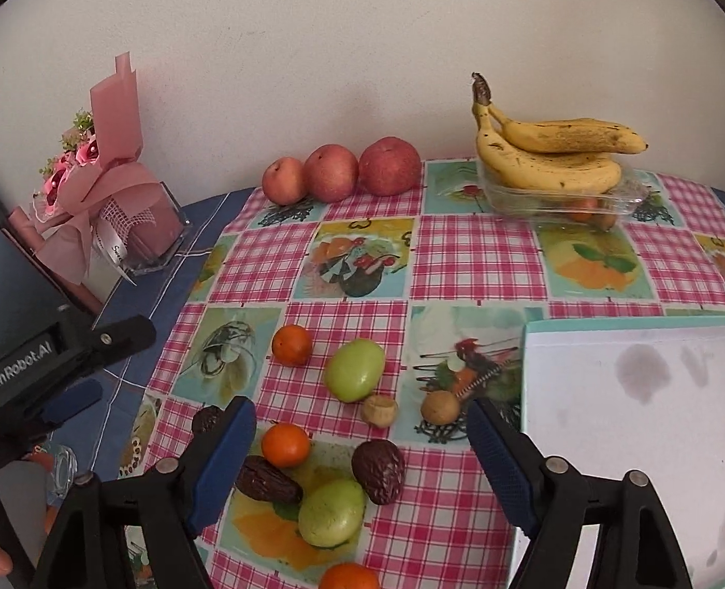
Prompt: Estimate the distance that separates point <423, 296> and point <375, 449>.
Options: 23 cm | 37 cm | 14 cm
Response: 14 cm

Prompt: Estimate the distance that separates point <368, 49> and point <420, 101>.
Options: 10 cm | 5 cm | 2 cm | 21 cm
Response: 10 cm

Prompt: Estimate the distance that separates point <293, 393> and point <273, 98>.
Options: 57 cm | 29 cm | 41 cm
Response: 41 cm

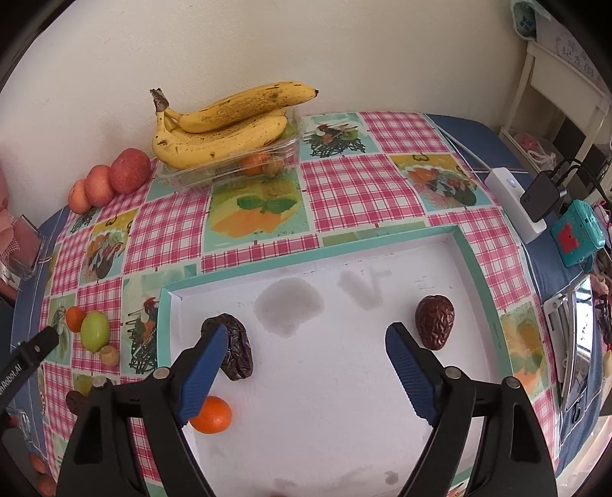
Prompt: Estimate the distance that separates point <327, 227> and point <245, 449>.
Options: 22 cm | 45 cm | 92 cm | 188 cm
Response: 22 cm

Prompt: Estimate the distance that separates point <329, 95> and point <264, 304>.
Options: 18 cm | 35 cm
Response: 35 cm

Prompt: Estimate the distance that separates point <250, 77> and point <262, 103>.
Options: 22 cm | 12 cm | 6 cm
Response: 12 cm

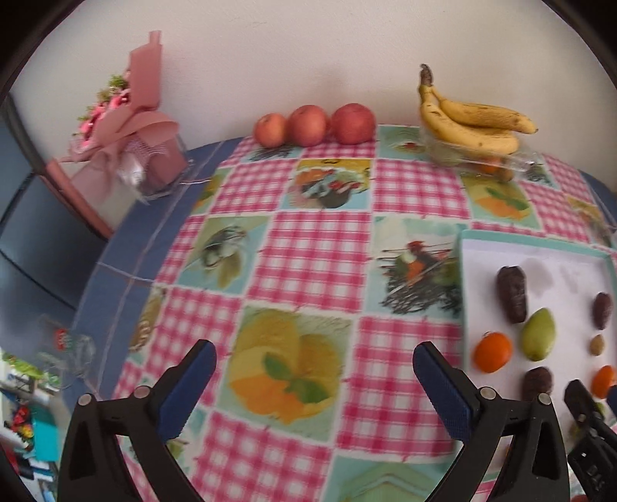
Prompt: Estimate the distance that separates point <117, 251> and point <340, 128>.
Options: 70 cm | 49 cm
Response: 49 cm

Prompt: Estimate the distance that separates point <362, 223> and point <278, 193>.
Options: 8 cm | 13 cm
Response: 13 cm

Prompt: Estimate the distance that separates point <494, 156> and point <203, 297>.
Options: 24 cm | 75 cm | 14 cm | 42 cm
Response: 42 cm

